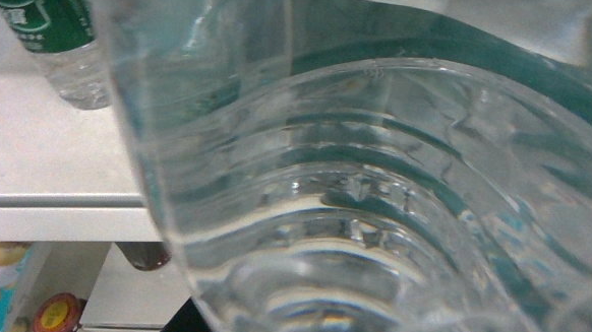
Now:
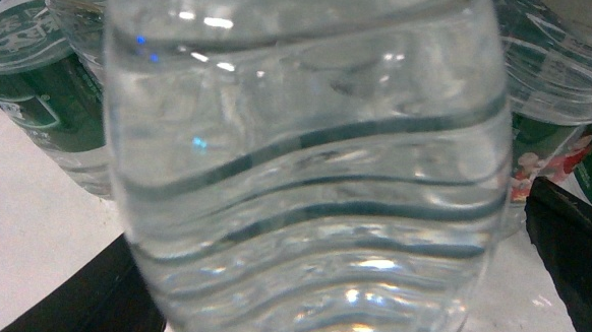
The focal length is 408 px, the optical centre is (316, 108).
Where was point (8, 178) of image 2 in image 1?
[5, 111]
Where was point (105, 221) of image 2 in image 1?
[81, 122]
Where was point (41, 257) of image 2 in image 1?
[36, 148]
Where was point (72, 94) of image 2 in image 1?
[57, 1]
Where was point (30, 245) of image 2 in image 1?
[26, 143]
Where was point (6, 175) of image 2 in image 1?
[4, 110]
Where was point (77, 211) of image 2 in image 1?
[60, 120]
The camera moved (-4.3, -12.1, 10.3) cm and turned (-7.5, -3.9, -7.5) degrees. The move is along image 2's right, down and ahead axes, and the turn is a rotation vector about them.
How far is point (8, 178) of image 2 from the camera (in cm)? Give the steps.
Same point in image 1: (5, 111)
Lens distortion: small
Without the rotation = (5, 111) rotated by (7.5, 3.9, 7.5) degrees = (48, 21)
Parallax in y = 21 - 178 = -157 px
Pixels from centre = 21 - 108 = -87 px
Depth = (focal length · move down - pixels from centre · move ahead) / parallax = (408 · (-12.1) - (-87) · 10.3) / (-157) = (-4936.8 - (-896.1)) / (-157) = -4040.7 / (-157) = 25.7 cm
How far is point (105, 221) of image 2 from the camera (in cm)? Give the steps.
Same point in image 1: (81, 122)
Lens distortion: small
Without the rotation = (81, 122) rotated by (7.5, 3.9, 7.5) degrees = (118, 41)
Parallax in y = 41 - 221 = -180 px
Pixels from centre = 41 - 108 = -67 px
Depth = (focal length · move down - pixels from centre · move ahead) / parallax = (408 · (-12.1) - (-67) · 10.3) / (-180) = (-4936.8 - (-690.1)) / (-180) = -4246.7 / (-180) = 23.6 cm
